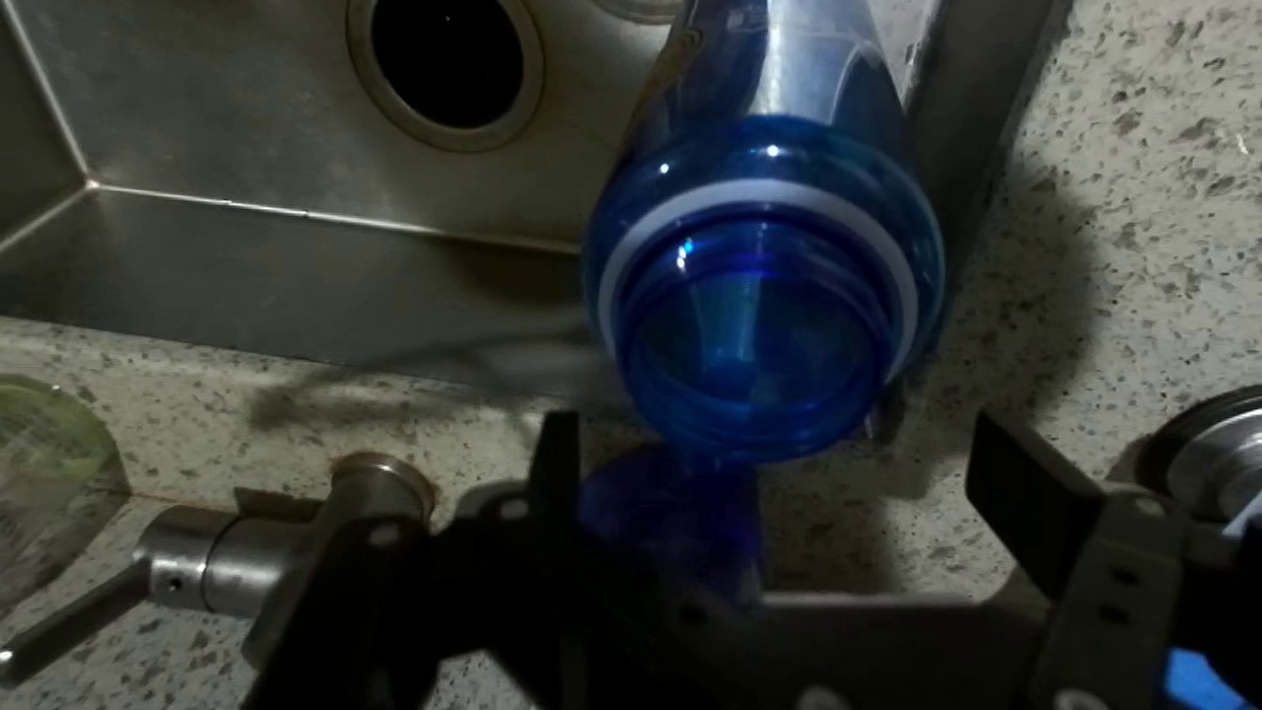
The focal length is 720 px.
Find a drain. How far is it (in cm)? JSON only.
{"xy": [445, 52], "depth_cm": 41.0}
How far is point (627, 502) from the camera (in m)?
0.34
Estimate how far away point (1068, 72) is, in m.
0.23
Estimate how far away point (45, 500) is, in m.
0.39
